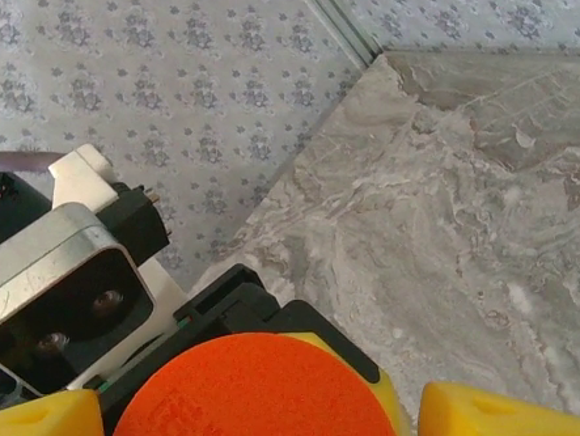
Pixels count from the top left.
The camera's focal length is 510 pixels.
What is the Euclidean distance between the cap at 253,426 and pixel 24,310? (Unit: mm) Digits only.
69

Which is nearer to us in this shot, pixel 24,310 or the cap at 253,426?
cap at 253,426

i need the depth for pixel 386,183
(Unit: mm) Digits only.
633

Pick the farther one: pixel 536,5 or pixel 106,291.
pixel 536,5

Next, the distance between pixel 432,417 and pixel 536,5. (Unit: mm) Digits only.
584

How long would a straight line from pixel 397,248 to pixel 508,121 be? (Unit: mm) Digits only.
182

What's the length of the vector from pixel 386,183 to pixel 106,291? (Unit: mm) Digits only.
527

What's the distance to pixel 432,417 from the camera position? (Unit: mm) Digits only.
89

